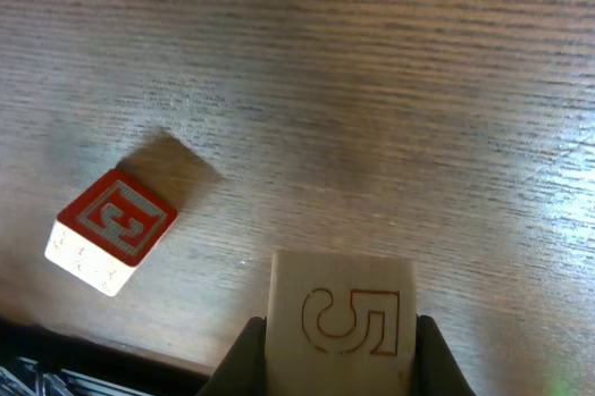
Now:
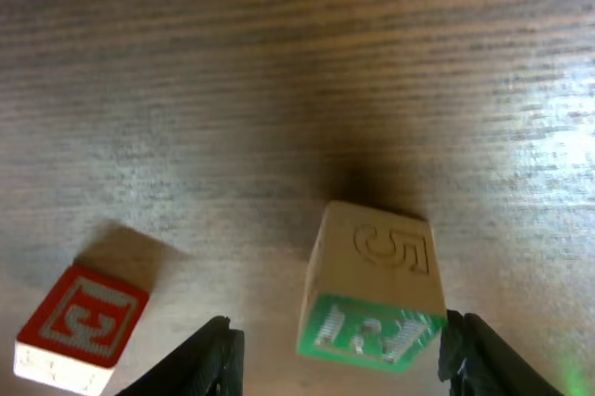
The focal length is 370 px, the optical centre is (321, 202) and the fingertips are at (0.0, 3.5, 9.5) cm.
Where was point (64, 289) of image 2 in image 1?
[103, 188]
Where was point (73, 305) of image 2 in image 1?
[109, 203]
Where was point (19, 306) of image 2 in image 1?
[56, 200]
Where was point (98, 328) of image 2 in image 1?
[127, 228]
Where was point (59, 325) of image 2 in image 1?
[95, 216]
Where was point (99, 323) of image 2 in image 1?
[129, 225]
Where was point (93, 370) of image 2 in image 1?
[117, 264]
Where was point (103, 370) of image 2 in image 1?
[126, 266]
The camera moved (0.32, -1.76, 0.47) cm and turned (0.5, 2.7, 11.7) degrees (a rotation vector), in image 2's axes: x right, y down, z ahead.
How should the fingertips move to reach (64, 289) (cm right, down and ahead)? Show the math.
Match in image 1: (103, 188)
Lens distortion: small
Corrected for the turn = (103, 188) rotated by (-0.5, -2.7, -11.7) degrees = (81, 238)
Shift in y = 238 - 289 = -51 px
Pixels from centre = 238 - 202 = 36 px
Depth = (focal length * move down - pixels from centre * move ahead) / shift = (370 * (-1.76) - 36 * 0.47) / (-51) = (-651.2 - 16.92) / (-51) = -668.12 / (-51) = 13.1 cm
Right of the camera = (x - centre x) * depth / focal length = (64 - 321) * 13.1 / 370 = -9.1 cm
Down from the camera = (y - centre y) * depth / focal length = (289 - 202) * 13.1 / 370 = 3.1 cm
Offset = (right, down, depth) - fingertips = (-9.1, 3.1, 13.1) - (0.0, 3.5, 9.5) = (-9.1, -0.4, 3.6) cm
Between the fingers? no
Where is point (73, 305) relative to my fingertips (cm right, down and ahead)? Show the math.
Match in image 1: (109, 203)
Lens distortion: small
Corrected for the turn = (109, 203) rotated by (-0.5, -2.7, -11.7) degrees = (90, 252)
Shift in y = 252 - 305 = -53 px
Pixels from centre = 252 - 202 = 50 px
Depth = (focal length * move down - pixels from centre * move ahead) / shift = (370 * (-1.76) - 50 * 0.47) / (-53) = (-651.2 - 23.5) / (-53) = -674.7 / (-53) = 12.7 cm
Right of the camera = (x - centre x) * depth / focal length = (73 - 321) * 12.7 / 370 = -8.5 cm
Down from the camera = (y - centre y) * depth / focal length = (305 - 202) * 12.7 / 370 = 3.5 cm
Offset = (right, down, depth) - fingertips = (-8.5, 3.5, 12.7) - (0.0, 3.5, 9.5) = (-8.5, 0.0, 3.2) cm
Between the fingers? no
